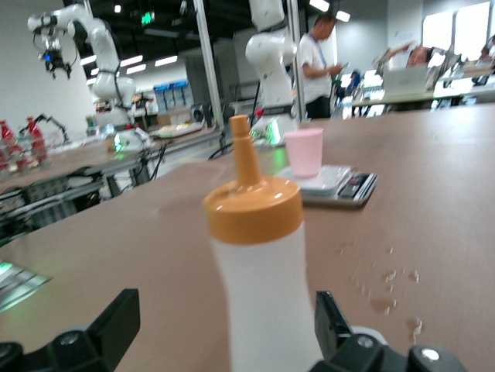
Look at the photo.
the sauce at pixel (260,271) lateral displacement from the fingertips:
right: 1.6 cm
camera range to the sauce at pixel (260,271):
15.5 cm
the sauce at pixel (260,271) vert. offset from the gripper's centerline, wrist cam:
up: 1.7 cm
